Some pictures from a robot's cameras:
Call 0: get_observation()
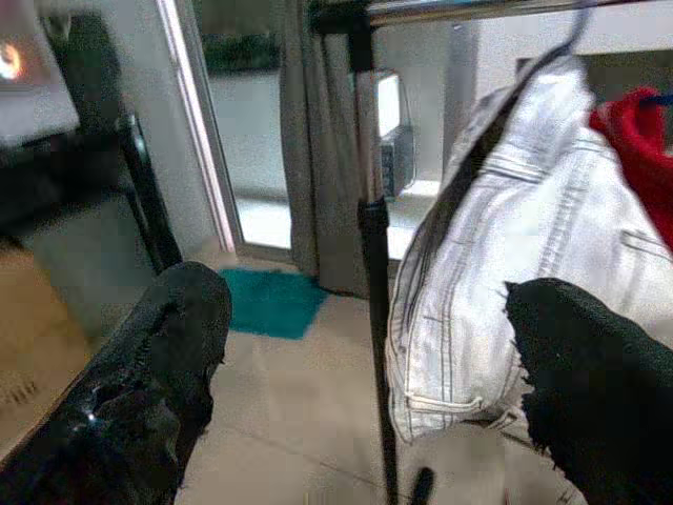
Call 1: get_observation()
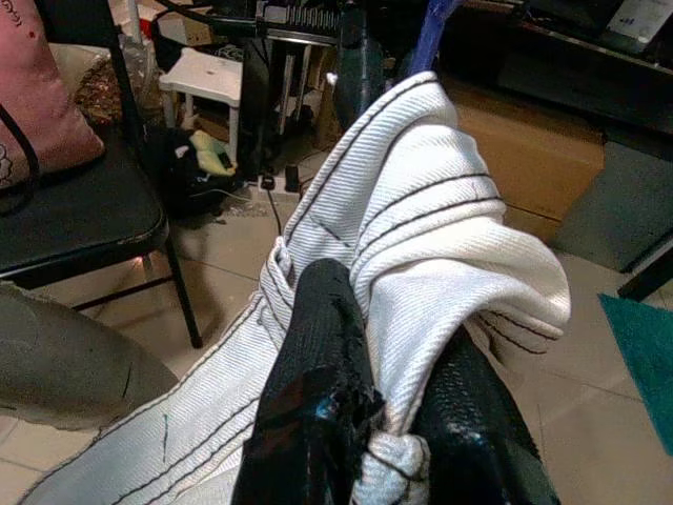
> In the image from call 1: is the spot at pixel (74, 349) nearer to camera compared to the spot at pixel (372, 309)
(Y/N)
N
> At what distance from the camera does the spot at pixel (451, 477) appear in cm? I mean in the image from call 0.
Somewhere near 84.9 centimetres.
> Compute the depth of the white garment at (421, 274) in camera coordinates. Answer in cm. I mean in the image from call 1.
The camera is 7.4 centimetres from the white garment at (421, 274).
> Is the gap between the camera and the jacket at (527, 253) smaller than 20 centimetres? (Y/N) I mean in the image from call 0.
N
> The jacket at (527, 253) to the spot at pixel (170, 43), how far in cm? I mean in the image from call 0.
Around 147.5 centimetres.
